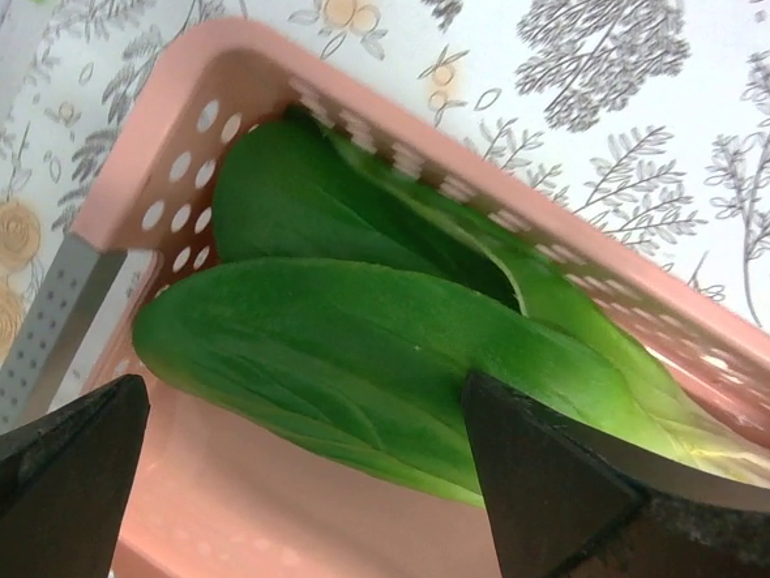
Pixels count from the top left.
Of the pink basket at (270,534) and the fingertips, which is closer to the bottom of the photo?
the pink basket at (270,534)
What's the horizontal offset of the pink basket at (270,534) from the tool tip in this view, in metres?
0.014m to the left
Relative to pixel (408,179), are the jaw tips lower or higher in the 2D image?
lower
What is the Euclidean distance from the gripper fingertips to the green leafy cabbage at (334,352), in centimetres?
1.4cm
